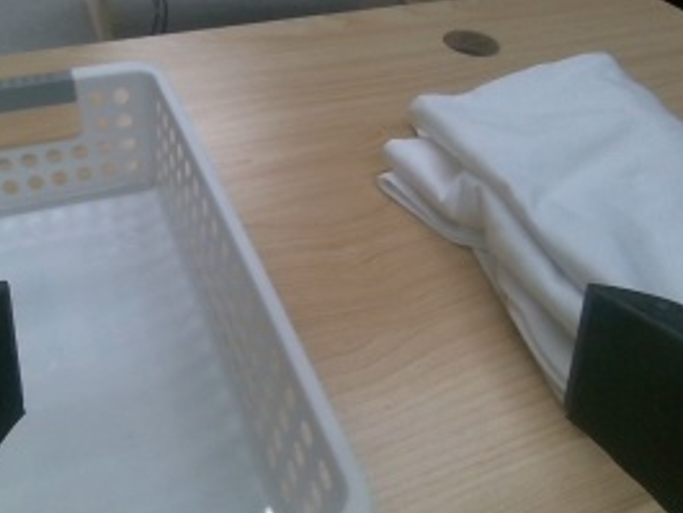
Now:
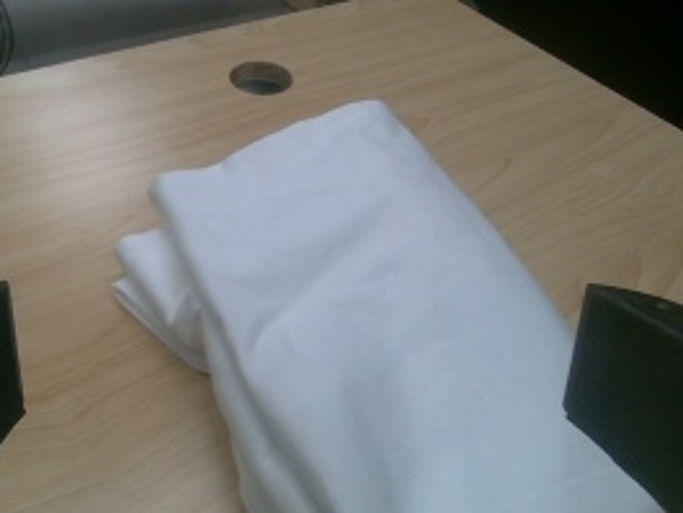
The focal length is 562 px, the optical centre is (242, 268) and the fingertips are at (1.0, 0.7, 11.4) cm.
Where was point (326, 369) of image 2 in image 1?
[596, 228]
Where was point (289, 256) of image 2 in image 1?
[552, 154]
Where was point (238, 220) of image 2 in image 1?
[502, 127]
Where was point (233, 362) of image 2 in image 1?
[517, 216]
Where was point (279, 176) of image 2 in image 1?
[527, 102]
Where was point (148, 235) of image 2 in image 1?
[410, 141]
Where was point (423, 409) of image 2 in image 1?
[676, 268]
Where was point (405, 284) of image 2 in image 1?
[655, 183]
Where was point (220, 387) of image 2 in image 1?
[501, 238]
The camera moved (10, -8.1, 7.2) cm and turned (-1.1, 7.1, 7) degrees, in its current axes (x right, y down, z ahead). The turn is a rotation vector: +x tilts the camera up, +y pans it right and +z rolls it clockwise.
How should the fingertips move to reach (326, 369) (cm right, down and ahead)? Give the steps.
Match in image 1: (596, 228)
Lens distortion: small
Without the rotation = (596, 228) rotated by (1.1, -7.1, -7) degrees = (499, 184)
Disparity in y = 184 - 369 = -185 px
Pixels from centre = 184 - 268 = -84 px
Depth = (focal length * move down - pixels from centre * move ahead) / disparity = (562 * (-8.1) - (-84) * 7.2) / (-185) = (-4552.2 - (-604.8)) / (-185) = -3947.4 / (-185) = 21.3 cm
Right of the camera = (x - centre x) * depth / focal length = (326 - 242) * 21.3 / 562 = 3.2 cm
Down from the camera = (y - centre y) * depth / focal length = (369 - 268) * 21.3 / 562 = 3.8 cm
From the fingertips = (right, down, depth) - fingertips = (3.2, 3.8, 21.3) - (1.0, 0.7, 11.4) = (2.2, 3.1, 9.9) cm
Is that point where the fingertips would close? no
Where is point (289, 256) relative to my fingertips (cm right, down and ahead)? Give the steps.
Match in image 1: (552, 154)
Lens distortion: small
Without the rotation = (552, 154) rotated by (1.1, -7.1, -7) degrees = (452, 118)
Disparity in x = 452 - 289 = 163 px
Pixels from centre = 452 - 242 = 210 px
Depth = (focal length * move right - pixels from centre * move ahead) / disparity = (562 * 10 - 210 * 7.2) / 163 = (5620 - 1512) / 163 = 4108 / 163 = 25.2 cm
Right of the camera = (x - centre x) * depth / focal length = (289 - 242) * 25.2 / 562 = 2.1 cm
Down from the camera = (y - centre y) * depth / focal length = (256 - 268) * 25.2 / 562 = -0.5 cm
From the fingertips = (right, down, depth) - fingertips = (2.1, -0.5, 25.2) - (1.0, 0.7, 11.4) = (1.1, -1.2, 13.8) cm
Is that point where the fingertips would close? no
